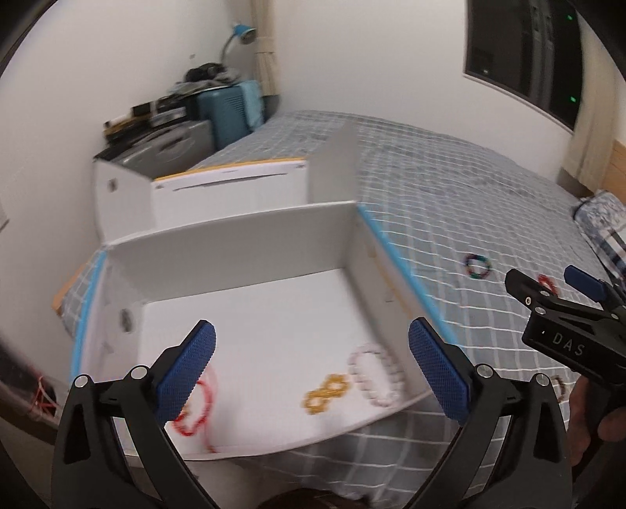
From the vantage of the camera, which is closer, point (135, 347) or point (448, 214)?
point (135, 347)

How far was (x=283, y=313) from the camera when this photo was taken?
0.313m

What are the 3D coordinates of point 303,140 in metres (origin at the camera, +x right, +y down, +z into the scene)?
(-0.035, -0.474, 0.899)

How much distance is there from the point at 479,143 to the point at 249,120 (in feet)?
3.898

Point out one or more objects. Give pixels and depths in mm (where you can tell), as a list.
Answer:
- red cord bracelet (196, 407)
- figure eight (327, 394): 239 mm
- pale pink bead bracelet (374, 374)

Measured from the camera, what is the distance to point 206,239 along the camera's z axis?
26.7cm

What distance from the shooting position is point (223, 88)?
806 millimetres

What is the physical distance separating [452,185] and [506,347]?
620 millimetres

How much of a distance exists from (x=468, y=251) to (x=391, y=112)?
93.2 cm

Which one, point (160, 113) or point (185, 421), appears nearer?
point (185, 421)

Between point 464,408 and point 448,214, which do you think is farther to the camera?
point 448,214

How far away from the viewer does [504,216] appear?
0.593m

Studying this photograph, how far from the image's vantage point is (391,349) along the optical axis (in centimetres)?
26.8

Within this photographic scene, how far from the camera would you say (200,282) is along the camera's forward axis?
1.014 ft

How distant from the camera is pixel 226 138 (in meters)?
0.902

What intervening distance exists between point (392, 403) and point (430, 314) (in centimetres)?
12.3

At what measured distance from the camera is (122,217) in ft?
0.899

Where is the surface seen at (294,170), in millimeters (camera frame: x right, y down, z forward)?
(-37, -186, 495)
